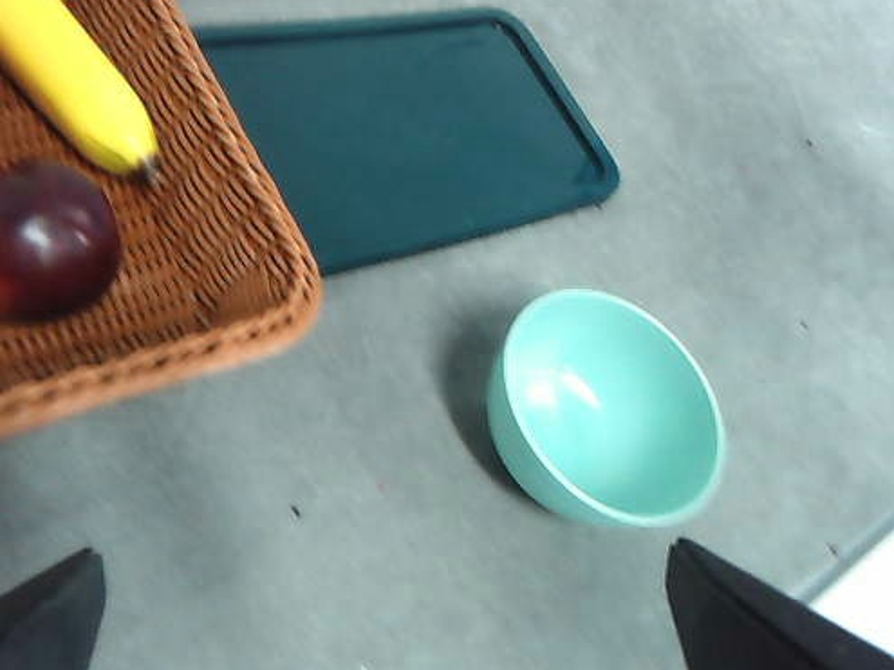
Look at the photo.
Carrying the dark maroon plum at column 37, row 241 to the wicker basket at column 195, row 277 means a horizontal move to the right in the frame.
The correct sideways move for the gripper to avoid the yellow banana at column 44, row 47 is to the right.
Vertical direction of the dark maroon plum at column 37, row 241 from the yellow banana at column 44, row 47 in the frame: down
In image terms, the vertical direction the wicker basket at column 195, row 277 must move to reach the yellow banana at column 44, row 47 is up.
